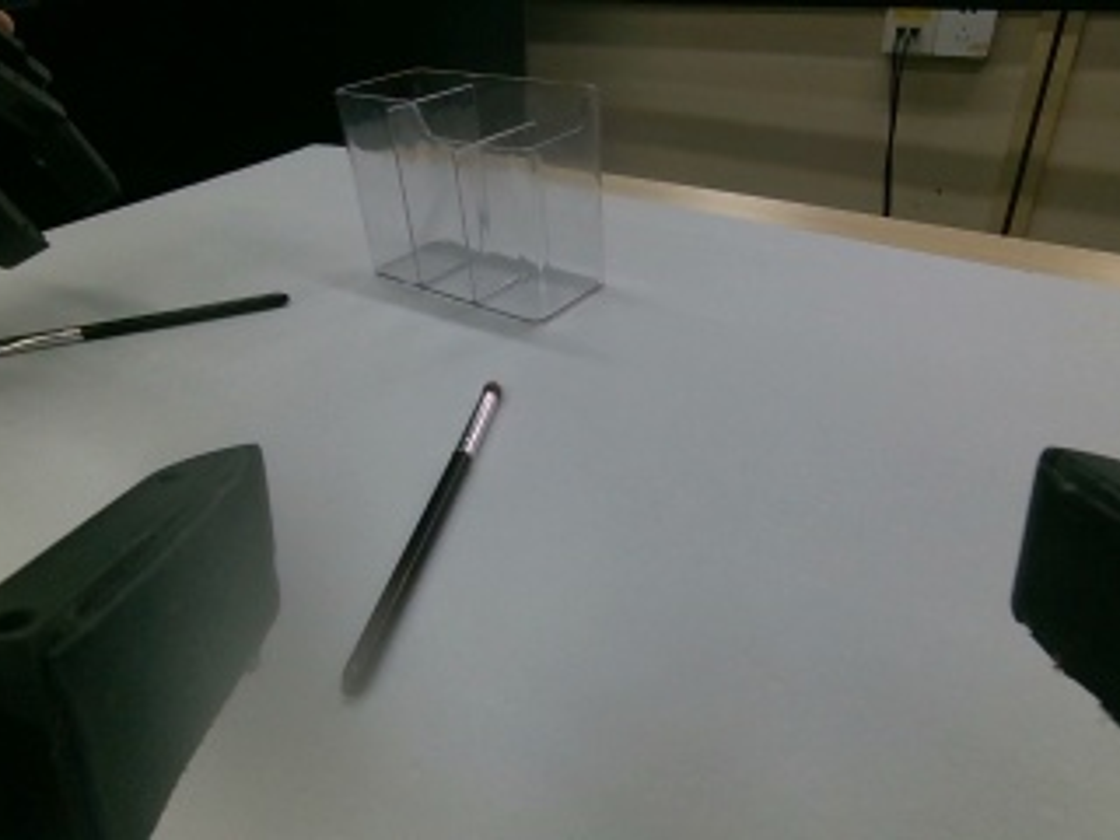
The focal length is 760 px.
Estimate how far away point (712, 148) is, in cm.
158.6
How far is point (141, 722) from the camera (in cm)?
6.2
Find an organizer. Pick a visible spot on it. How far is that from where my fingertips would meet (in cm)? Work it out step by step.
Where the fingertips would meet: pixel (632, 463), depth: about 11.2 cm
Organizer: pixel (474, 148), depth: about 33.9 cm
Forward = object depth - fingertip depth = 33.9 - 11.2 = 22.7 cm
Right of the fingertips: about -5.3 cm
Down from the fingertips: about -12.7 cm
Straight-line distance = sqrt(forward^2 + right^2 + down^2) = sqrt(22.7^2 + (-5.3)^2 + (-12.7)^2) = 26.5 cm
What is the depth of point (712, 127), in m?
1.562
